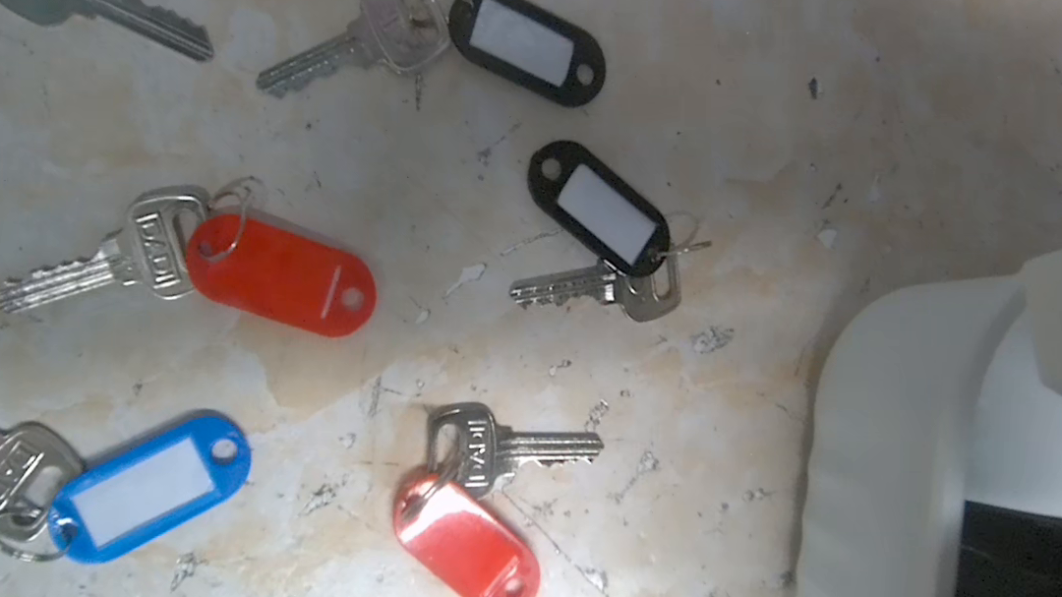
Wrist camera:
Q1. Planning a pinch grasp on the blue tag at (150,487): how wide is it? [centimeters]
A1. 2.2 centimeters

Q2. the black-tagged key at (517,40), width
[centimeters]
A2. 2.2 centimeters

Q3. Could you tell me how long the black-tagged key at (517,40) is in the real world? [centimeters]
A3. 4.8 centimeters

